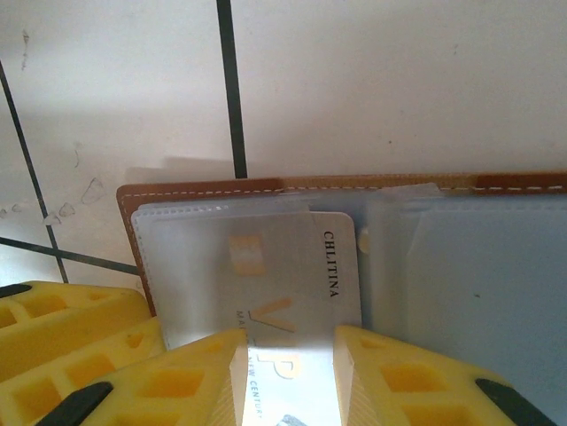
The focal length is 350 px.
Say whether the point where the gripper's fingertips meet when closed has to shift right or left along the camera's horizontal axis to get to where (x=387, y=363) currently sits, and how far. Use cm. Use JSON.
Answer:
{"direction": "right", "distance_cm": 1.9}

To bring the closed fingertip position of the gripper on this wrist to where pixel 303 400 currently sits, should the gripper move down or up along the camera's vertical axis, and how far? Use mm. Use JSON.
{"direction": "down", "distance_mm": 18}

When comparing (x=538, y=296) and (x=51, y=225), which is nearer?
(x=538, y=296)

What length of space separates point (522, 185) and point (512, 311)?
0.025 meters

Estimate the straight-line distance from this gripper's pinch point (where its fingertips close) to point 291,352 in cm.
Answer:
0.3

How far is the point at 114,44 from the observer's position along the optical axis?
0.330ft

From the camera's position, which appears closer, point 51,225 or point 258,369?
point 258,369

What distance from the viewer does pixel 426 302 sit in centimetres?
7.4

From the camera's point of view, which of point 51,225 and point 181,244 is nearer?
point 181,244

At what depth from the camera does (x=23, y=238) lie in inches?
6.33

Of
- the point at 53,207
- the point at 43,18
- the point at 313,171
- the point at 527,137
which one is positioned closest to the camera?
the point at 527,137

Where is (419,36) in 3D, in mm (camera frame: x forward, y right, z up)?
(68, 27, 35)

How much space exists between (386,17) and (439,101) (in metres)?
0.020

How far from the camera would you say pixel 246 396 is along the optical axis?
10.7 centimetres

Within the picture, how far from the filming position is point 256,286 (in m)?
0.091

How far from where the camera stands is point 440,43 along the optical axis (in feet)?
0.218

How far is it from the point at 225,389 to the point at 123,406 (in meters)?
0.018

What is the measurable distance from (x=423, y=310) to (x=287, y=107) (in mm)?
55

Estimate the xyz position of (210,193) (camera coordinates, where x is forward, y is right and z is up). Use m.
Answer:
(0.102, -0.021, 0.007)

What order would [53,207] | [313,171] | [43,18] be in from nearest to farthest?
[313,171] < [43,18] < [53,207]

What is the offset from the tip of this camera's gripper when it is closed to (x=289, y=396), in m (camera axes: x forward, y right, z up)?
(0.008, 0.000, -0.018)

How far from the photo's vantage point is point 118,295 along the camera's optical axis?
12.1cm

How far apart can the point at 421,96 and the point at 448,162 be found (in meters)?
0.015

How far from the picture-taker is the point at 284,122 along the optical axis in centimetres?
8.6

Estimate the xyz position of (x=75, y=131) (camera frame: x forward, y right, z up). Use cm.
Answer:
(12.0, -7.2, 2.9)

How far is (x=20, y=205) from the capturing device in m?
0.152

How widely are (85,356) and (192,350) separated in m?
0.038
